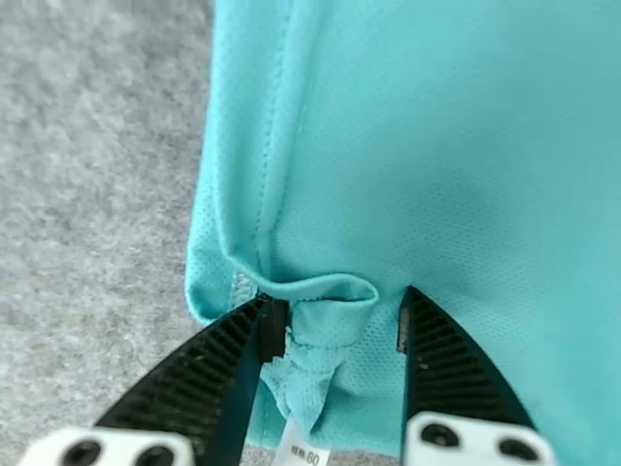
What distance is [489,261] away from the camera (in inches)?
4.44

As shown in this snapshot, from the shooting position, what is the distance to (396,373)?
133 millimetres

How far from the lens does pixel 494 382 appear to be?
0.282 feet

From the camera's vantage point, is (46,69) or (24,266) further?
(24,266)

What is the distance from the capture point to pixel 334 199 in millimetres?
105

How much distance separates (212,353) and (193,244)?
0.092 ft

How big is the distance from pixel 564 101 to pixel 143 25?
87 mm

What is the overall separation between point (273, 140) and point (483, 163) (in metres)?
0.05

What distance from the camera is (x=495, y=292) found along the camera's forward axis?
11.8 centimetres

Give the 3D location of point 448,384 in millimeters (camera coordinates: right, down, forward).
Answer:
(29, 30, 86)

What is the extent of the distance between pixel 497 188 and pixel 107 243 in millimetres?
96

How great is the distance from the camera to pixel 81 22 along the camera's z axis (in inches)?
3.41

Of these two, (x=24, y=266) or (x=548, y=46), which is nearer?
(x=548, y=46)

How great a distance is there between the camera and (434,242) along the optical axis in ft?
0.36

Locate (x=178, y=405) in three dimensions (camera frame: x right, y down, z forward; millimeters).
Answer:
(-22, 32, 81)

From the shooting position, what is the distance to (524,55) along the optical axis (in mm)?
89
